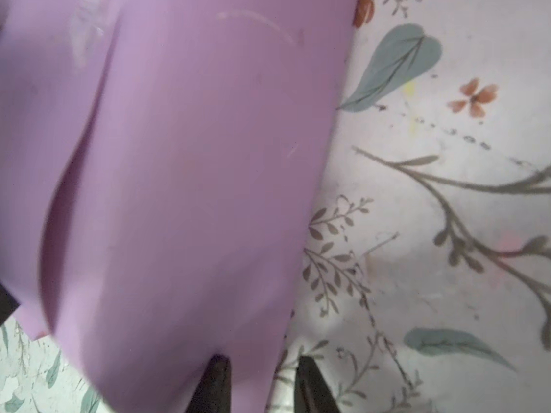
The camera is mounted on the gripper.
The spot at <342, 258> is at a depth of 110 millimetres.
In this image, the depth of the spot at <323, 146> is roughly 112 millimetres.
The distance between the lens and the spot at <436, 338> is 94 millimetres.
